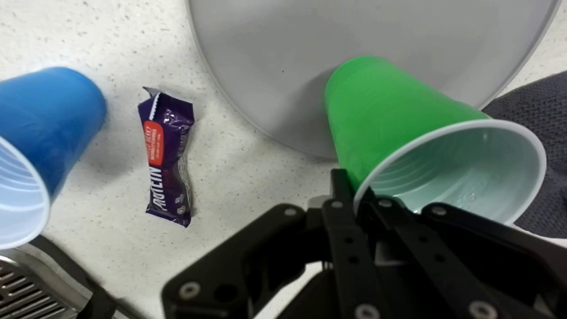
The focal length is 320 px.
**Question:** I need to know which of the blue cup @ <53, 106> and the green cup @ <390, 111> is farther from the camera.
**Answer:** Of the blue cup @ <53, 106> and the green cup @ <390, 111>, the camera is farther from the blue cup.

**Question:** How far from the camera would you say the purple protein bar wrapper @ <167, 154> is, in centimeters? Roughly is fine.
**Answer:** The z-distance from the camera to the purple protein bar wrapper @ <167, 154> is 26 centimeters.

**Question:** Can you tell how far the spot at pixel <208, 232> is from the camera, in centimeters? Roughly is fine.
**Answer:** In this image, the depth of the spot at pixel <208, 232> is roughly 36 centimeters.

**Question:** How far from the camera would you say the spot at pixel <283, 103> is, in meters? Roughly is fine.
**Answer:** The camera is separated from the spot at pixel <283, 103> by 0.27 meters.

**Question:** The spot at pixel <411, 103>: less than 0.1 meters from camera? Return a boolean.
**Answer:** false

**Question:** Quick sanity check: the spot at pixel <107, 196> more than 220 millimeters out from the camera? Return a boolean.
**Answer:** true

